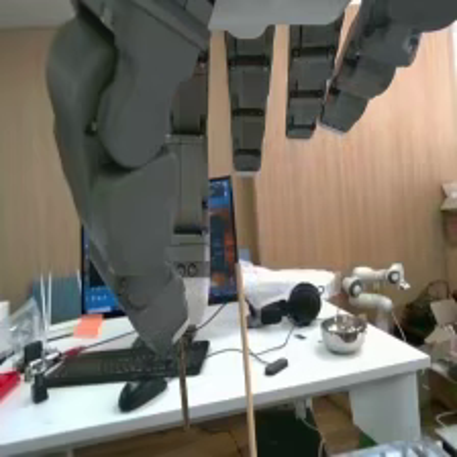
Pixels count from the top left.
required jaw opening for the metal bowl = 96 millimeters
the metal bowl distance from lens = 677 millimeters
